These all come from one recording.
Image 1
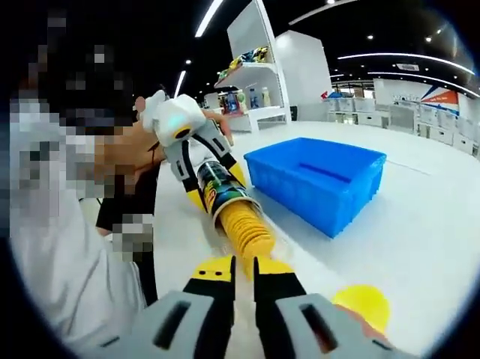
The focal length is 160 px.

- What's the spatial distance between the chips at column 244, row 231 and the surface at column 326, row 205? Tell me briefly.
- approx 96 millimeters
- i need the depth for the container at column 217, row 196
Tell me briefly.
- Close to 206 millimeters.
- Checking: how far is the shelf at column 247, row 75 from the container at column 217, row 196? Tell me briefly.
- About 1286 millimeters, straight-line.
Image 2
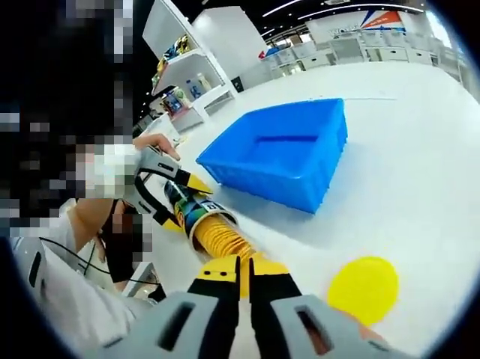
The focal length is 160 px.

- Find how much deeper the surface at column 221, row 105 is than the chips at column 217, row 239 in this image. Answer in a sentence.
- It's 1072 millimeters farther away.
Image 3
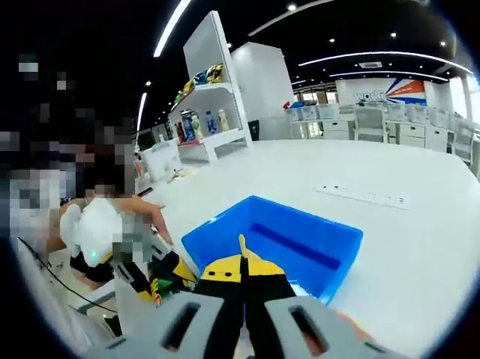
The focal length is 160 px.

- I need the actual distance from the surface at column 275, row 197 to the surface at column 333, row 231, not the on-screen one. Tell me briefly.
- Somewhere around 255 millimeters.
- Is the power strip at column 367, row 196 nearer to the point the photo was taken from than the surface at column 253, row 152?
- Yep
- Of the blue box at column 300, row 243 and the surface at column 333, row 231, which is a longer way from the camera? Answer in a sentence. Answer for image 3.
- The blue box at column 300, row 243 is the farther one.
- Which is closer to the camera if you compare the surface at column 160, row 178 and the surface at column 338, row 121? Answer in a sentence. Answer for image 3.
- The surface at column 160, row 178 is closer.
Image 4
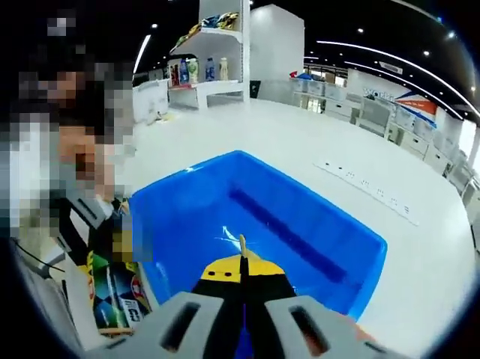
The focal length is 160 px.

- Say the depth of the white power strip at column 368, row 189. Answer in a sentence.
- The white power strip at column 368, row 189 sits about 266 millimeters away.
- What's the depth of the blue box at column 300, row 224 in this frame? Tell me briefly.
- 176 millimeters, roughly.
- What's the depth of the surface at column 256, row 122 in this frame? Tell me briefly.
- Maybe 590 millimeters.
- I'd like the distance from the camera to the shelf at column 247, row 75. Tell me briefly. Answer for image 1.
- Around 1117 millimeters.
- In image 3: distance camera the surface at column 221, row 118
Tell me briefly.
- Around 1128 millimeters.
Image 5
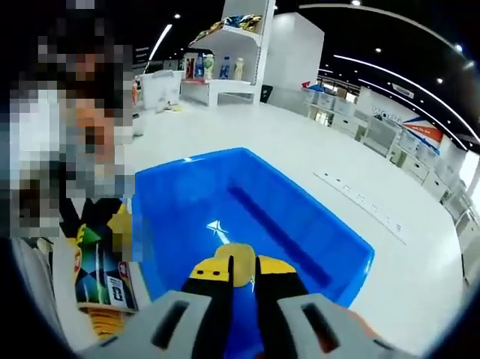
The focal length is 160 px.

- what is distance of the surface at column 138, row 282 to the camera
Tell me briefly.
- Estimated at 119 millimeters.
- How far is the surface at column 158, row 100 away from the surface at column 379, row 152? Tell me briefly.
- Straight line: 2341 millimeters.
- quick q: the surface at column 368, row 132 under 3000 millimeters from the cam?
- Yep
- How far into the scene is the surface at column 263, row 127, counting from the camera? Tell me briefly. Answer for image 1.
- Approximately 1245 millimeters.
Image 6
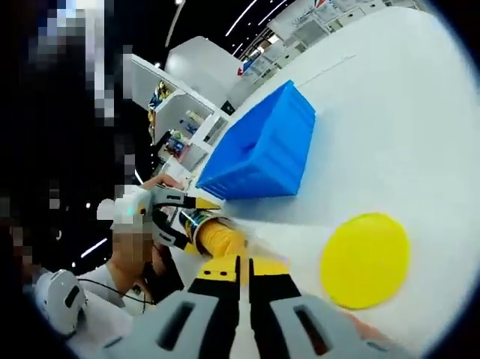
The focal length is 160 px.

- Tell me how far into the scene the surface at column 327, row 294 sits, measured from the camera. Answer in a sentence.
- I'd estimate 84 millimeters.
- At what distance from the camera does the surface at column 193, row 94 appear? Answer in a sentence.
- That's 1088 millimeters.
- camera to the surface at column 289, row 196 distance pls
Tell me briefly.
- Roughly 188 millimeters.
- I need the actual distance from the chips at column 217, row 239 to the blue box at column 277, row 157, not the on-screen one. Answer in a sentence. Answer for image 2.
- It's about 191 millimeters.
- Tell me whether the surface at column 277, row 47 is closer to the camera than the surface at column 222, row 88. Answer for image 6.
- Yep
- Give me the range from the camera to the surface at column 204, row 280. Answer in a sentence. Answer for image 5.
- It's 70 millimeters away.
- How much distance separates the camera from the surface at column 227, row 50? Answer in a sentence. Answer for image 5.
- It's about 926 millimeters away.
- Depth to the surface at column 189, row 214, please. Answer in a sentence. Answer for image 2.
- It's roughly 188 millimeters from the lens.
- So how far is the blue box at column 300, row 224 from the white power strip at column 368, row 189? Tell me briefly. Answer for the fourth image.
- Estimated: 218 millimeters.
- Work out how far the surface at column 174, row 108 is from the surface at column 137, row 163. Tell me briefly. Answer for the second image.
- Looks like 1220 millimeters.
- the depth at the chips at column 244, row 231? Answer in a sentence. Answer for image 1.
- It's 150 millimeters away.
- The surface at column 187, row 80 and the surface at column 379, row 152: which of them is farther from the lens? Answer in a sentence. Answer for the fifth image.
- The surface at column 379, row 152 is more distant.
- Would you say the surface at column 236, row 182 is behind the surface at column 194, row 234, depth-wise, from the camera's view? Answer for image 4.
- Yep
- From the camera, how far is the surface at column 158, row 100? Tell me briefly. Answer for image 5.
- About 770 millimeters.
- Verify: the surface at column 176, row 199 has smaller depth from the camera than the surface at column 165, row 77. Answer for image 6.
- Yep
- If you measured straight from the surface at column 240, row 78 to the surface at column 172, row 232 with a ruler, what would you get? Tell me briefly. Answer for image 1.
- Around 1373 millimeters, point to point.
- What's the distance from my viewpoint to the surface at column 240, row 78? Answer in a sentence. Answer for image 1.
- It's roughly 1186 millimeters from the lens.
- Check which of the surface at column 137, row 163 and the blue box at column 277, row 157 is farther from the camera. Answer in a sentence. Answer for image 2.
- The blue box at column 277, row 157 is further away.
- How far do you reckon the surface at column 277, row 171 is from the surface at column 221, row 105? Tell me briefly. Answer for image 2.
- Around 1272 millimeters, point to point.
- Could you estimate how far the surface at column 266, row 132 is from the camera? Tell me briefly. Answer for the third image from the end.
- Depth: 500 millimeters.
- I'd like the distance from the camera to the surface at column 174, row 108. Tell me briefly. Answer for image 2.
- Around 1133 millimeters.
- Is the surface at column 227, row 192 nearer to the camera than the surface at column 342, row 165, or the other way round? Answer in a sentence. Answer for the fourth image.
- That would be the surface at column 227, row 192.
